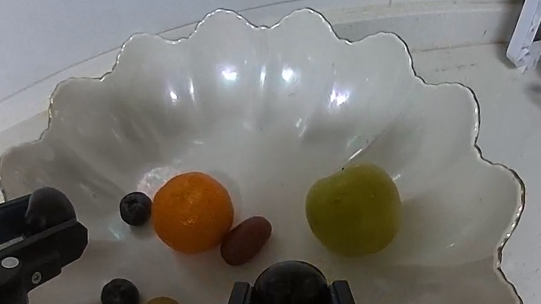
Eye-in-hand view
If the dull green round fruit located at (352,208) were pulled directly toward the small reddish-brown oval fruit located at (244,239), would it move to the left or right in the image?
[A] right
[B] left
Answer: B
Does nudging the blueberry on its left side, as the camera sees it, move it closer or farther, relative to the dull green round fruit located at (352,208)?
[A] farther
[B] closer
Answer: B
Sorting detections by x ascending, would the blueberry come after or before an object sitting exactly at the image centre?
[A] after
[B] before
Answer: B
